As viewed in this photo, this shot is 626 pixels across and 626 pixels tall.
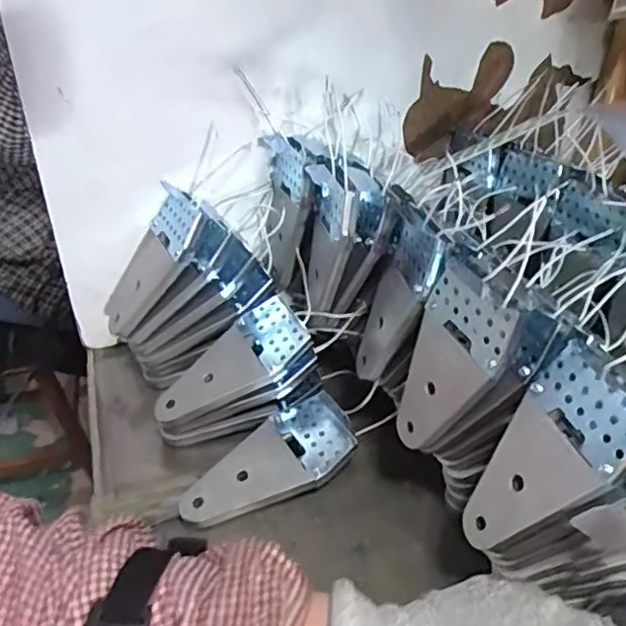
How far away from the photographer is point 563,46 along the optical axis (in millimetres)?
538

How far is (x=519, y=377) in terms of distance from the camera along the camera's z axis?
359mm

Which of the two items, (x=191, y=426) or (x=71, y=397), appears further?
(x=71, y=397)

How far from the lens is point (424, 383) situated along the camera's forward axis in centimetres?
39.7

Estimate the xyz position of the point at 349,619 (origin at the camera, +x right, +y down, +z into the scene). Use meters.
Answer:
(0.017, 0.138, 0.279)

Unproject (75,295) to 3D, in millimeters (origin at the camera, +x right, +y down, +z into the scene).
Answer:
(-217, -19, 537)

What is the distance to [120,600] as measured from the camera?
0.294 meters

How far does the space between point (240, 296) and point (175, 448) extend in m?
0.139

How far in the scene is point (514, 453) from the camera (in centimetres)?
35.3

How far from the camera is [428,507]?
1.489 feet

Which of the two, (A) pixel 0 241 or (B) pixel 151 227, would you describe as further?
(A) pixel 0 241

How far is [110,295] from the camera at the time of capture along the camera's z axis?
0.542 metres

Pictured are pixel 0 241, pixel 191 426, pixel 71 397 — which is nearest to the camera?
pixel 191 426

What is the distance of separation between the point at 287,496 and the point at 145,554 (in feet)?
0.492

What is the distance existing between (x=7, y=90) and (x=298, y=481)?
0.637 metres

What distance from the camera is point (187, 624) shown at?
0.903ft

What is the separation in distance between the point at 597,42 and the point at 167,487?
567 millimetres

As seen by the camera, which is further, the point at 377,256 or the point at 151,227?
the point at 151,227

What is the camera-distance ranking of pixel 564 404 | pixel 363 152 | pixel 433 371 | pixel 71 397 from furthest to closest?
pixel 71 397 > pixel 363 152 > pixel 433 371 > pixel 564 404

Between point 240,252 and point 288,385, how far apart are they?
123 mm

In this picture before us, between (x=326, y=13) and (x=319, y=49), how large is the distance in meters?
0.030

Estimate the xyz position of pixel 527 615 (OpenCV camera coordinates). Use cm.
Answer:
(9.5, 13.1, 26.8)

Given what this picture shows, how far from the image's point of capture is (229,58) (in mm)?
459
